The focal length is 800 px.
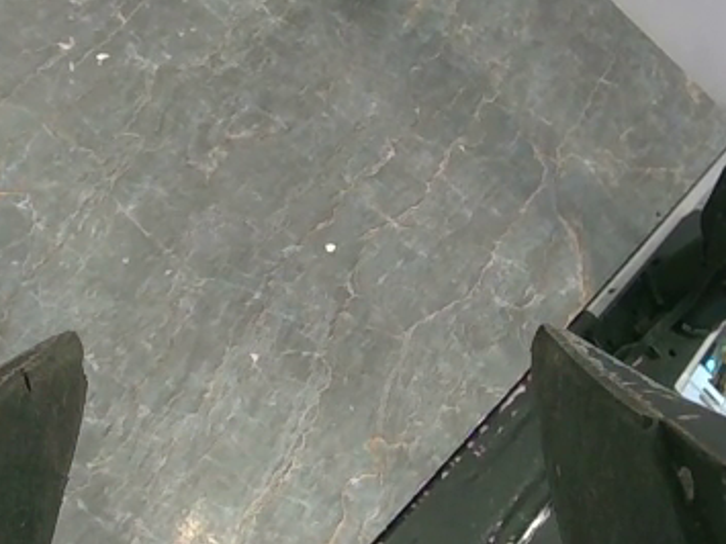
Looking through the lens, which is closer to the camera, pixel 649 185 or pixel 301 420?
pixel 301 420

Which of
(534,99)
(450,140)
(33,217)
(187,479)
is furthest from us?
(534,99)

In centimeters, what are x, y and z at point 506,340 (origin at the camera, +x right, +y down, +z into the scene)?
(9.8, 4.7, 56.2)

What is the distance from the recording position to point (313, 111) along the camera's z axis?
1.920 feet

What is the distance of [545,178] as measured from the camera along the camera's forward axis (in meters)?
0.651

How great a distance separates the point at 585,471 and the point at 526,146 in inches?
22.15

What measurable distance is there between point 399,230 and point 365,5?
215 millimetres

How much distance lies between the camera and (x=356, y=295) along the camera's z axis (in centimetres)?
52.9

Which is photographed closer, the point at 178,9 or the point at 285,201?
the point at 285,201

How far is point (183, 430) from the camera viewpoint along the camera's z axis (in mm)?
444

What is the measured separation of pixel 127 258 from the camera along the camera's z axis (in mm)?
475

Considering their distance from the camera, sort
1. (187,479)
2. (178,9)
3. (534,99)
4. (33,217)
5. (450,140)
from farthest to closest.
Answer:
(534,99)
(450,140)
(178,9)
(33,217)
(187,479)

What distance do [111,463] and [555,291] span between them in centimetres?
34.0

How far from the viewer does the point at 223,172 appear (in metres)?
0.530

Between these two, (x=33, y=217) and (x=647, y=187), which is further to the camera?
(x=647, y=187)

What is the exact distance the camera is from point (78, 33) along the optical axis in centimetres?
53.2

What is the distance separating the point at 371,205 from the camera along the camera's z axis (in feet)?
1.862

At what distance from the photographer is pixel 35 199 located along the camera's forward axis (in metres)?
0.467

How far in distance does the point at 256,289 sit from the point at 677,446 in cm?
42.0

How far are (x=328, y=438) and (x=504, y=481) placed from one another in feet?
0.387

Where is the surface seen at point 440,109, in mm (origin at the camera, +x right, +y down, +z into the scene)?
(61, -130, 640)

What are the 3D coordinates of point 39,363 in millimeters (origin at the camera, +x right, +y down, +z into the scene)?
(-51, 14, 124)

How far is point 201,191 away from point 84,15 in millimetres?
157
